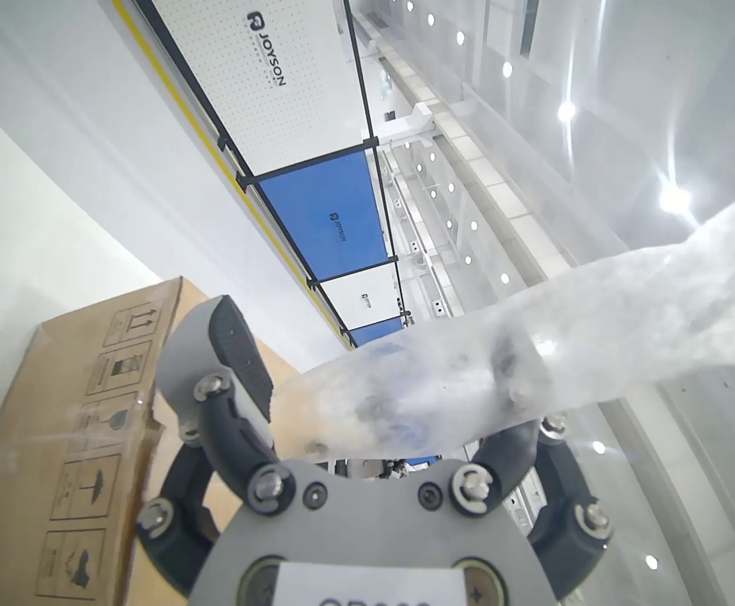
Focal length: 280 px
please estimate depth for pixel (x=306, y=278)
Looks like 127.5 in.
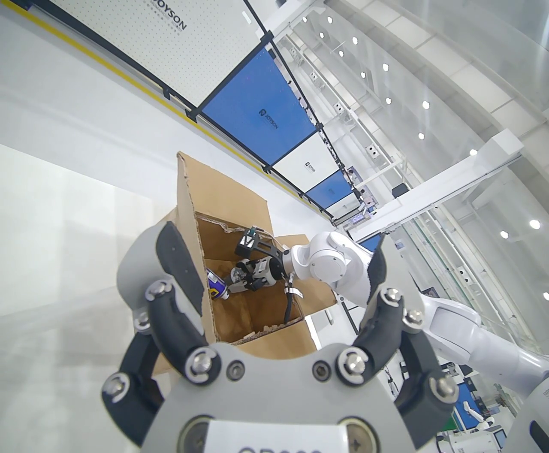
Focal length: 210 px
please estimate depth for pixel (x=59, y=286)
Looks like 11.3 in.
